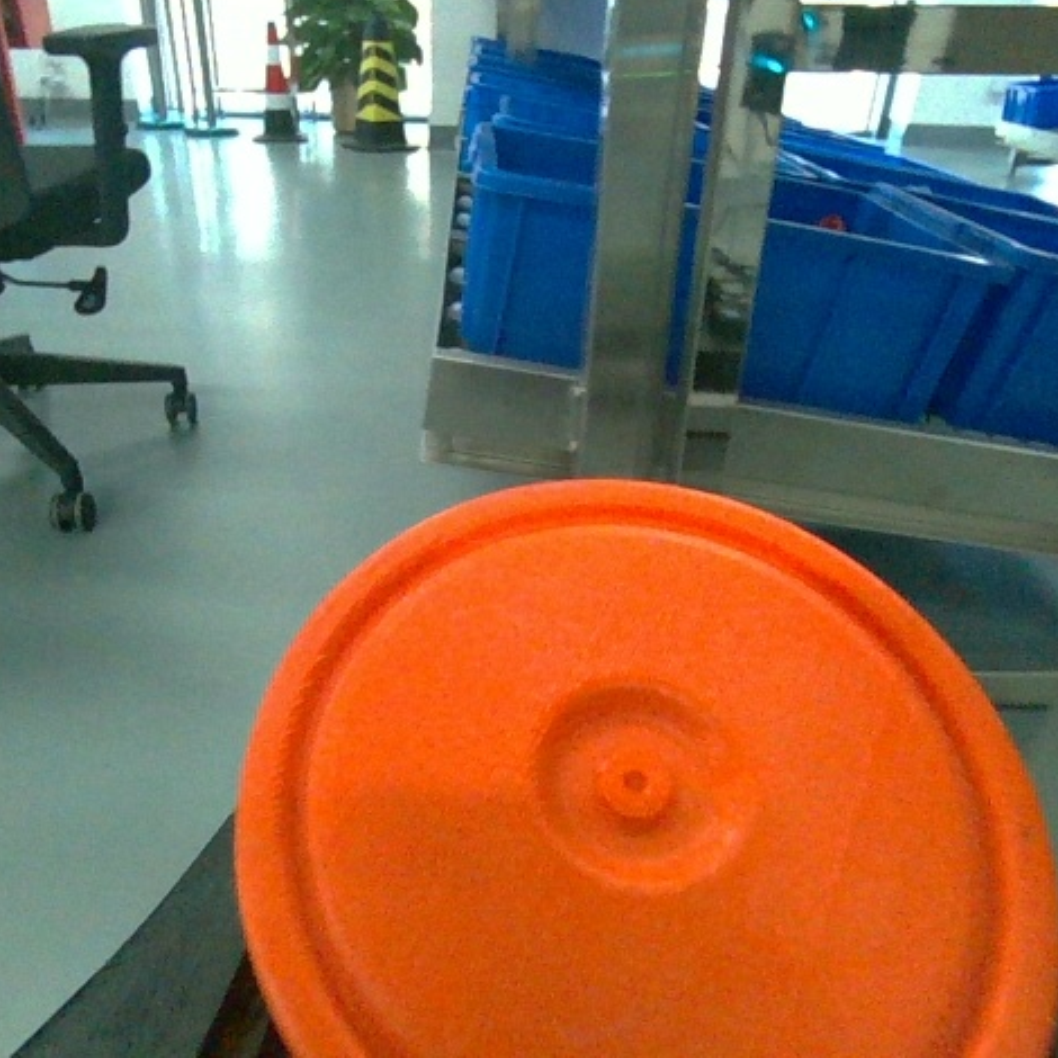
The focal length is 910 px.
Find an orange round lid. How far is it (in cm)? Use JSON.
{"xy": [613, 775], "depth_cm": 6.5}
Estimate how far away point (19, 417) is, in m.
1.281
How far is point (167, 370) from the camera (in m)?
1.537
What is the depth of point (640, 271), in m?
0.695
